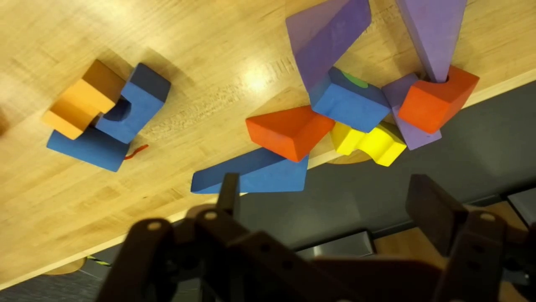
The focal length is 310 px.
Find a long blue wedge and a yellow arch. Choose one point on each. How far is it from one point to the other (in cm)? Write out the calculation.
Long blue wedge: at (268, 172), depth ≈ 37.8 cm
Yellow arch: at (369, 143), depth ≈ 37.0 cm
Offset in the image plane ≈ 12.6 cm
Depth offset = 37.8 - 37.0 = 0.8 cm
Total distance = √(offset in the image plane² + depth offset²) = √(12.6² + 0.8²) = 12.6 cm
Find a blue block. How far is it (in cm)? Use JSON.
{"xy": [351, 103], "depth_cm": 31.0}
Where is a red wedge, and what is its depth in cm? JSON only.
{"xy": [284, 129], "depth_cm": 33.6}
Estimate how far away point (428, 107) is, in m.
0.289
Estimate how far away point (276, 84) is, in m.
0.335
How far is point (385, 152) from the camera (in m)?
0.366
